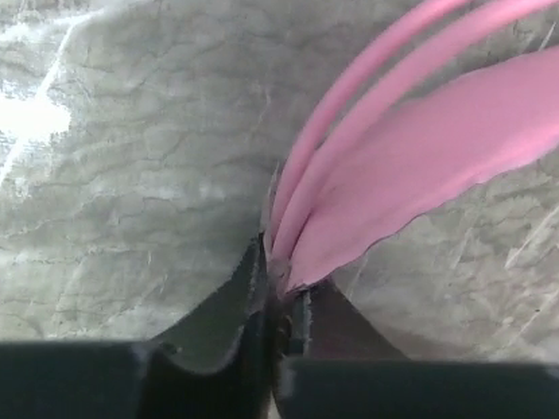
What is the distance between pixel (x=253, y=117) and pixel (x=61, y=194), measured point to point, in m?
0.053m
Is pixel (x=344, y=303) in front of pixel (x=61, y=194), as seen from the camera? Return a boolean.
true
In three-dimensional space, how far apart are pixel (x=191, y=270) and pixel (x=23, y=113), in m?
0.061m
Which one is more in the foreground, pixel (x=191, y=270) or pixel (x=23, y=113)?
pixel (x=23, y=113)
